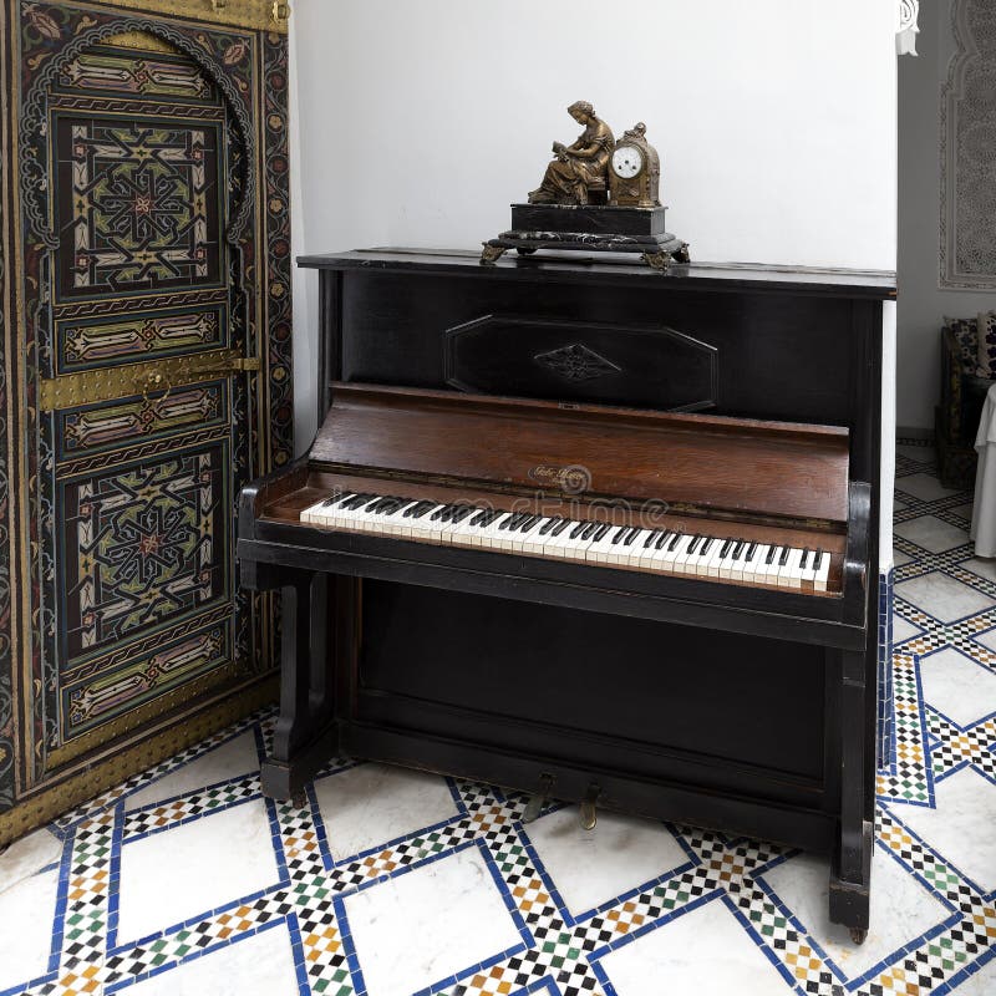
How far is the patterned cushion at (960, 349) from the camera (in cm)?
639.8
